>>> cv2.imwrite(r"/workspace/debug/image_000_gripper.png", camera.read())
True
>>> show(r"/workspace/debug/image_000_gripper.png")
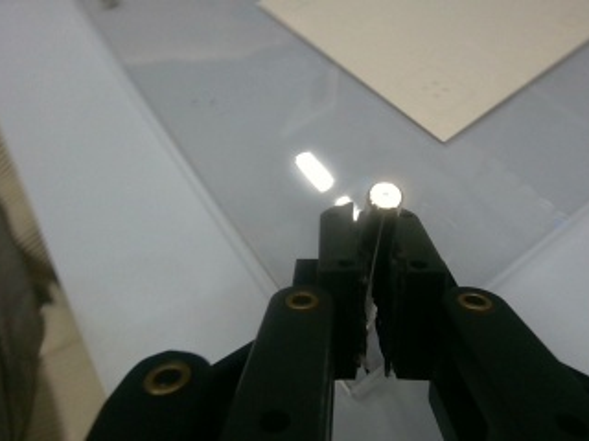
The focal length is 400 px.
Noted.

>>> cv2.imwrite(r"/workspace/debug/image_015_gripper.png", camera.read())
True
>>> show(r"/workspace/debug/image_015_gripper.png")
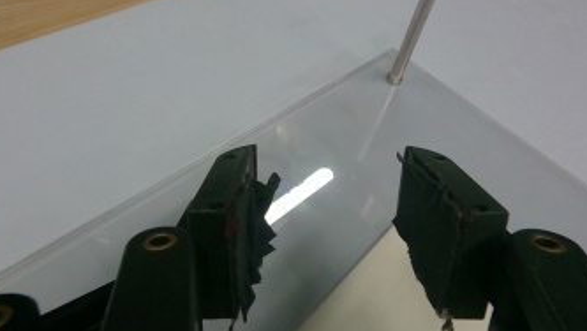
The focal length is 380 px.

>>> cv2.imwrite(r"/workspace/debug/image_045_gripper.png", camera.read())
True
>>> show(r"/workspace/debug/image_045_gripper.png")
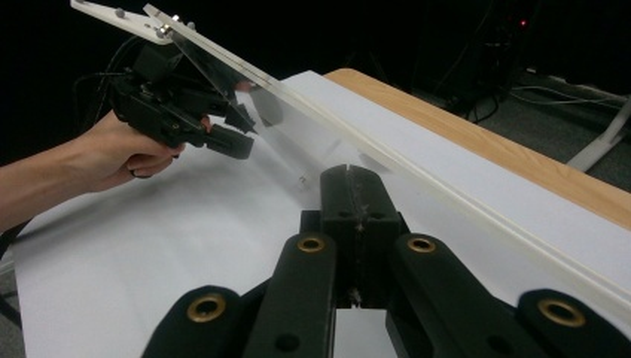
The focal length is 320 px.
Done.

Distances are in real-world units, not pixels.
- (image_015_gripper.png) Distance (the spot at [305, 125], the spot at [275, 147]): 2 cm.
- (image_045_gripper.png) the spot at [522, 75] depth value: 198 cm.
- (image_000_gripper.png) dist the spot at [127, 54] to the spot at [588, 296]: 23 cm.
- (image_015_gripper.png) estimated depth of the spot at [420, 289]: 13 cm.
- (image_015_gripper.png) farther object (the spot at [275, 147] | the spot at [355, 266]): The spot at [275, 147].
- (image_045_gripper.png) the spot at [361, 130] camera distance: 48 cm.
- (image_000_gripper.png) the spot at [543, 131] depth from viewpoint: 17 cm.
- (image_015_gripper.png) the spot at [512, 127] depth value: 19 cm.
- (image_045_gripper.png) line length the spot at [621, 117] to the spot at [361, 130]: 149 cm.
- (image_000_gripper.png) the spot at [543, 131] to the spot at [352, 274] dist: 14 cm.
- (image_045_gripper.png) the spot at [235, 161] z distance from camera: 44 cm.
